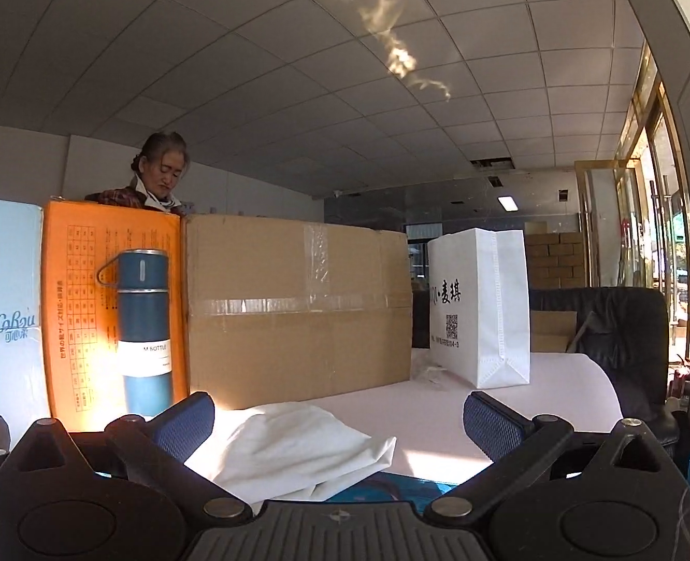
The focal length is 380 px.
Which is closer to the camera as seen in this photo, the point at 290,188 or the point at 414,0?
the point at 414,0

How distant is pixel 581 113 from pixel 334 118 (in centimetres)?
254.3

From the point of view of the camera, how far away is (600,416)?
1.287ft

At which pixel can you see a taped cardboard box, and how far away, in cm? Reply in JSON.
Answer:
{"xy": [298, 315], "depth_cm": 57.1}

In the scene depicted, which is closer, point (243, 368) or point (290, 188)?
point (243, 368)

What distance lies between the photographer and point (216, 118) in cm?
339.5

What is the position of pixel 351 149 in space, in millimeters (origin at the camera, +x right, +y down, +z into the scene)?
(83, -1576, 4502)

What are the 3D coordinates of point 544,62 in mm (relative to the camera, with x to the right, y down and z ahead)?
(1576, -1733, 2419)

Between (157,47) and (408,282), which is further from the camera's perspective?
(157,47)

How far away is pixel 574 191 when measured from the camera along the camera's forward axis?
525.7 cm

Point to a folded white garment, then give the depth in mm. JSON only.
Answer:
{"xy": [293, 452], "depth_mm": 309}

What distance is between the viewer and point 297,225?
581 millimetres

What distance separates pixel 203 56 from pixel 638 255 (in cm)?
470.0

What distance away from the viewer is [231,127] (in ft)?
11.91

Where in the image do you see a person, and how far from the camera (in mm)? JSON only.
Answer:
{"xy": [161, 170], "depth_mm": 1226}

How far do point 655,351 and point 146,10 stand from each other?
10.365 ft

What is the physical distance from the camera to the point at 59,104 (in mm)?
2453

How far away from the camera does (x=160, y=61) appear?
229.8 cm

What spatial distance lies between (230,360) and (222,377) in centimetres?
2.6

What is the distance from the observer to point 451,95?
3.13 metres

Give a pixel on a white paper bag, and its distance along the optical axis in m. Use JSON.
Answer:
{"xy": [485, 305], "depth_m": 0.594}
